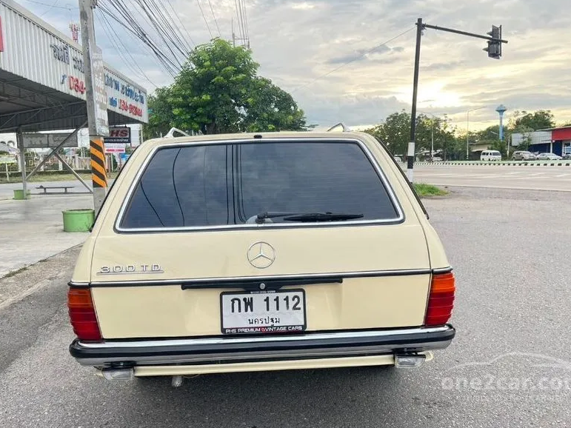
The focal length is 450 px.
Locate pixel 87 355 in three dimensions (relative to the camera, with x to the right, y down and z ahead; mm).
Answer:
(-999, 714, 2246)

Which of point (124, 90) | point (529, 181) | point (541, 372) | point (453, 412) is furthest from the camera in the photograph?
point (529, 181)

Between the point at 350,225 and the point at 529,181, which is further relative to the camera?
the point at 529,181

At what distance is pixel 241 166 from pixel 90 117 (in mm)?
6929

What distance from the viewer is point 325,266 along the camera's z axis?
229 cm

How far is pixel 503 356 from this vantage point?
3508 mm

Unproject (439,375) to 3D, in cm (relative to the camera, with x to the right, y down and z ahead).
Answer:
(108, 114, 322)

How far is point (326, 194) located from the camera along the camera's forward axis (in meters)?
2.58

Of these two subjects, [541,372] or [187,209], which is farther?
[541,372]

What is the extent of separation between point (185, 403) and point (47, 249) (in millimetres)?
6456

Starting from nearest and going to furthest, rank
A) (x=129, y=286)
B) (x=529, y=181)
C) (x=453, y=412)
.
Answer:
(x=129, y=286)
(x=453, y=412)
(x=529, y=181)

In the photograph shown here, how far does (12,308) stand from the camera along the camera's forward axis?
15.9ft

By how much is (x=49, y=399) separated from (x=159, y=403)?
75 cm

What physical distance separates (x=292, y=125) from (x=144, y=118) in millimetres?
11702

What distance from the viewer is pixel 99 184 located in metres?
8.75

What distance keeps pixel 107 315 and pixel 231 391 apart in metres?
1.13

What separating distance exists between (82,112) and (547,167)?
36744 mm

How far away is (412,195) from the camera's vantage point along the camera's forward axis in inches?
103

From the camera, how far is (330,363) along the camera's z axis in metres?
2.33

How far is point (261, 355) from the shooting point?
89.9 inches

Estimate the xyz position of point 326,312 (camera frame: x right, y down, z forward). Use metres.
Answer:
(0.21, 0.51, 2.34)

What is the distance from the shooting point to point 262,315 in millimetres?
2320

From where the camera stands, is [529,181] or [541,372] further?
[529,181]
